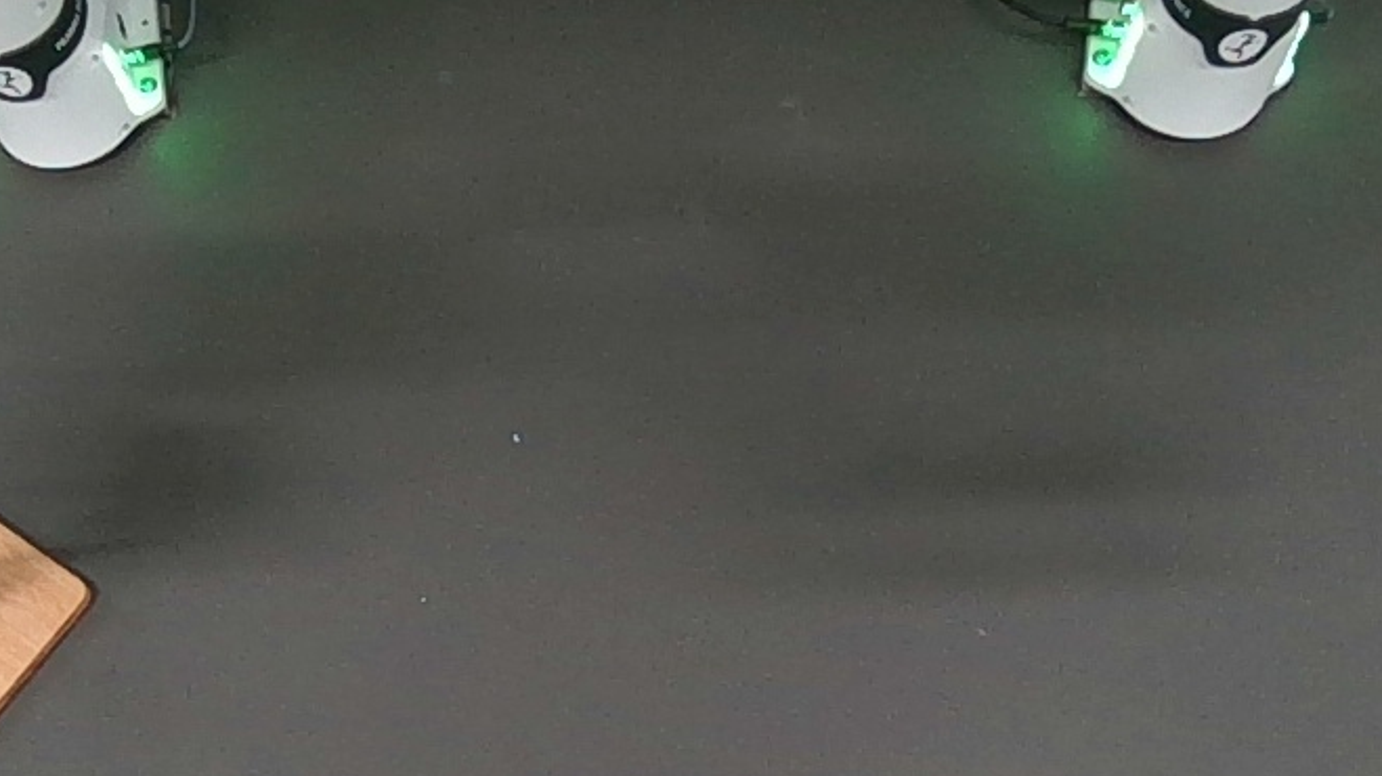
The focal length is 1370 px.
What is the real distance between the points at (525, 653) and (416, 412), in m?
0.235
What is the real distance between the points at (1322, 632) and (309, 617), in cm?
79.6
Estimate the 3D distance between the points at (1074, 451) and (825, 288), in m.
0.252
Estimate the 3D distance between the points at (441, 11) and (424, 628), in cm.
60.7
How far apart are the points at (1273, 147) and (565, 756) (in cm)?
83.0
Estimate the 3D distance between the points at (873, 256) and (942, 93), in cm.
18.8
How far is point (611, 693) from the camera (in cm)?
107.2
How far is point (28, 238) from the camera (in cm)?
124.1
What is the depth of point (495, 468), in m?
1.143
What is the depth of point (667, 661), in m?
1.080
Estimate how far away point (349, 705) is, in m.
1.077
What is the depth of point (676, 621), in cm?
109.1
